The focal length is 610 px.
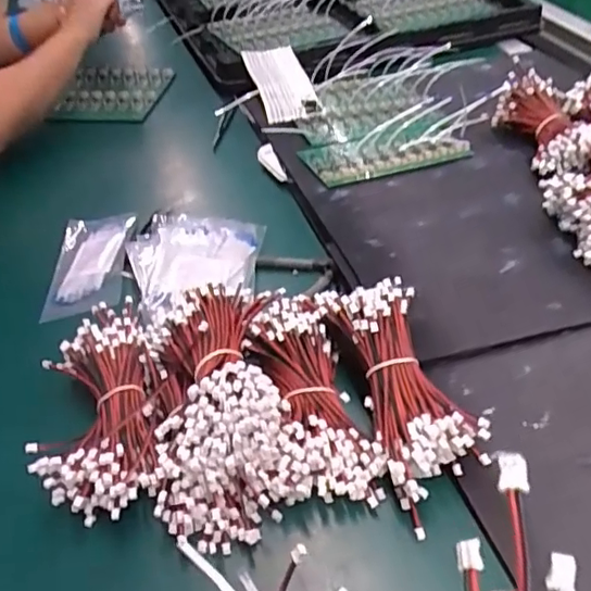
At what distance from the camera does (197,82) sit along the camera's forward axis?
3.058ft

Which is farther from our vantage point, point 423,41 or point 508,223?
point 423,41

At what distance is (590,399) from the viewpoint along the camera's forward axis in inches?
18.64

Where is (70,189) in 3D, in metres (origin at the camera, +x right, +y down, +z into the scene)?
(-0.312, -0.147, 0.849)

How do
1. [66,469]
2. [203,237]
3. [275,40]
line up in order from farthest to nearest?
[275,40]
[203,237]
[66,469]

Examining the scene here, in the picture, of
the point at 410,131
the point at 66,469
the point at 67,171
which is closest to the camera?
the point at 66,469

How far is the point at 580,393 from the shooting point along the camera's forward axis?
0.476 m

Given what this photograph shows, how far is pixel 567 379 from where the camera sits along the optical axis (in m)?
0.487

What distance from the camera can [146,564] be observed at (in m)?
0.416

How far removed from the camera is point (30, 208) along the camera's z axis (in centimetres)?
85.9

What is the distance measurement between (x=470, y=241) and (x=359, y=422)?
0.233m

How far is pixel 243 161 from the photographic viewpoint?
2.438ft

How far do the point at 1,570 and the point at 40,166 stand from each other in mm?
593

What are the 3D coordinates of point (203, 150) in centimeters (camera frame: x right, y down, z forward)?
(-11.8, -18.7, 78.9)

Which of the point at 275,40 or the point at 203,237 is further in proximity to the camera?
the point at 275,40

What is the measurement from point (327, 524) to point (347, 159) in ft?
1.335

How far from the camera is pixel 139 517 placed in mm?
430

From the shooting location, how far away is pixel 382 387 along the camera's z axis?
1.475 ft

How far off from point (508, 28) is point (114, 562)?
36.48 inches

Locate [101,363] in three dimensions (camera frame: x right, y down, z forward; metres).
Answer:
(-0.153, 0.054, 0.484)

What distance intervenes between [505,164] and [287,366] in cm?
40.1

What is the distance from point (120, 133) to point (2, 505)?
0.538 metres

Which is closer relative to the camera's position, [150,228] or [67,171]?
[150,228]
